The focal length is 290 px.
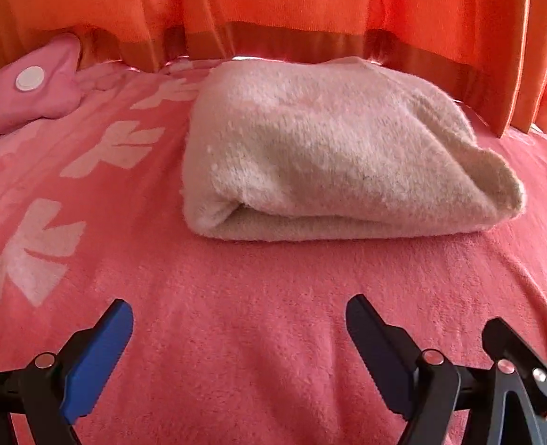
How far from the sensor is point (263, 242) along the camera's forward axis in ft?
0.596

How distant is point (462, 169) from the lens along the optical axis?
0.552ft

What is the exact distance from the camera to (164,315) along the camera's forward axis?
0.141 m

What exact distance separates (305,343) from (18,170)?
339 mm

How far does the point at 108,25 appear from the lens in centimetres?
30.4

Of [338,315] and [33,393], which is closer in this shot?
[33,393]

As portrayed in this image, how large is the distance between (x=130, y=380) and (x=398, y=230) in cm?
17.3

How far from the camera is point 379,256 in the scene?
18.2cm

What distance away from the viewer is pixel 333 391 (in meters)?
0.119

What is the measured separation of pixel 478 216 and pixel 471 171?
0.104ft

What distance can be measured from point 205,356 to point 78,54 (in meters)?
0.471

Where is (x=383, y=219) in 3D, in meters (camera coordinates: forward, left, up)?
(0.162, -0.065, 0.002)

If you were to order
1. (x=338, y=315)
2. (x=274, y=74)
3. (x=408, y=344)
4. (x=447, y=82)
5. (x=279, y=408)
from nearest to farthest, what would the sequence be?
(x=408, y=344), (x=279, y=408), (x=338, y=315), (x=274, y=74), (x=447, y=82)

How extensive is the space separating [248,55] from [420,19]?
11.54 inches

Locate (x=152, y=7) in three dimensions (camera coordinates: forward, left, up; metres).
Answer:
(0.311, 0.164, 0.315)

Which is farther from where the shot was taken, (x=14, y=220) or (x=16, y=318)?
(x=14, y=220)

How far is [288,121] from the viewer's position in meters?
0.155

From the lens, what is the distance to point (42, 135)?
28.9cm

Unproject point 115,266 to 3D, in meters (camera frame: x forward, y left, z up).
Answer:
(0.160, 0.097, -0.028)

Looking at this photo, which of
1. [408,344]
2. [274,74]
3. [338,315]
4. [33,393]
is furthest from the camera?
[274,74]

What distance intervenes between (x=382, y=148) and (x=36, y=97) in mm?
469

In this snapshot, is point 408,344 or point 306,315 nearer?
point 408,344

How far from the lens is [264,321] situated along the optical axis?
144 mm
